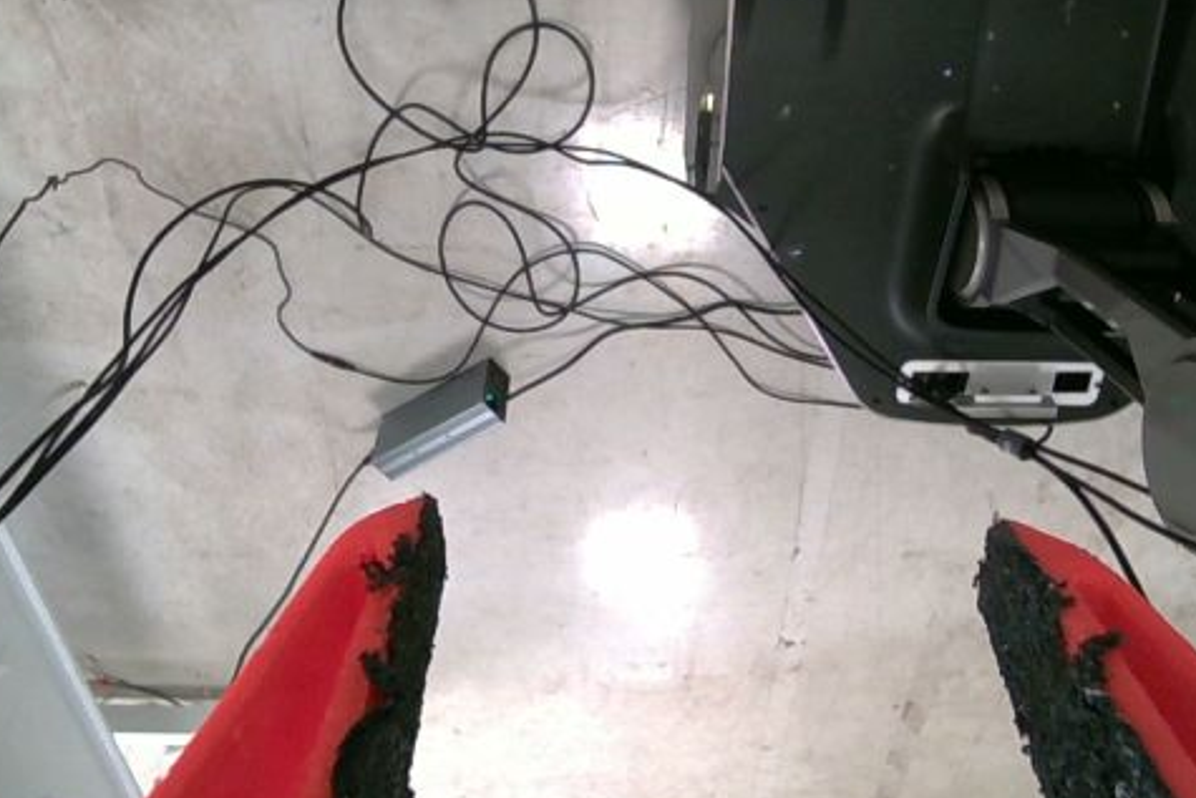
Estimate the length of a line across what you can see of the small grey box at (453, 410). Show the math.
Actual span ≈ 21.7 cm
Edge pixels: (373, 452), (507, 382)
Apparent span = √((507 - 373)² + (452 - 382)²) = 151 px
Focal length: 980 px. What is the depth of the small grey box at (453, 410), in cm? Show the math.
Depth = focal length · actual span / apparent span = 980 · 21.7 / 151 = 140.8 cm
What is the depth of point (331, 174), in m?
1.215
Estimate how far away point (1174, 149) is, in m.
0.902
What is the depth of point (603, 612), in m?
1.748
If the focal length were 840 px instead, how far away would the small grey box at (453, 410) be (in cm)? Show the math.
Depth = focal length · actual span / apparent span = 840 · 21.7 / 151 = 120.7 cm
